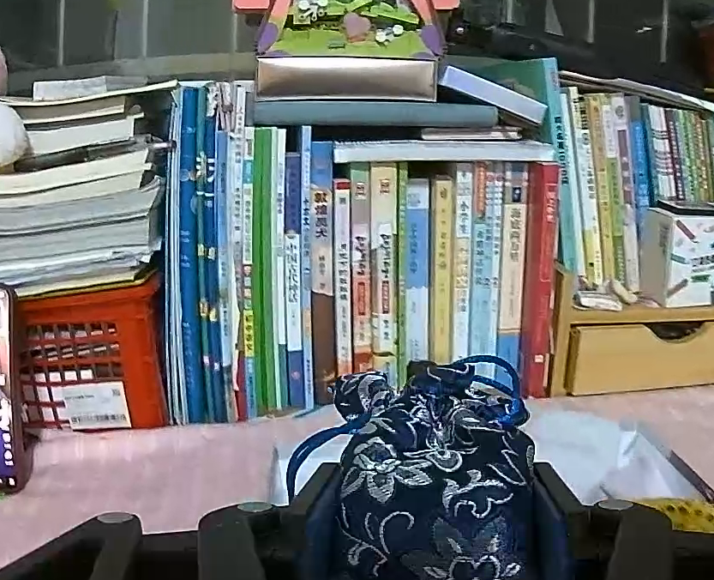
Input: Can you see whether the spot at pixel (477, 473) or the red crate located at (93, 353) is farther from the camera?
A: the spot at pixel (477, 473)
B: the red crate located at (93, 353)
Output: B: the red crate located at (93, 353)
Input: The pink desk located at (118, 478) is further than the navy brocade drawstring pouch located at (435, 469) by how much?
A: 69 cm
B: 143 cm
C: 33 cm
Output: C: 33 cm
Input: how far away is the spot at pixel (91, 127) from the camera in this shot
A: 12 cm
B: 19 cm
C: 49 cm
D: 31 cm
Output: C: 49 cm
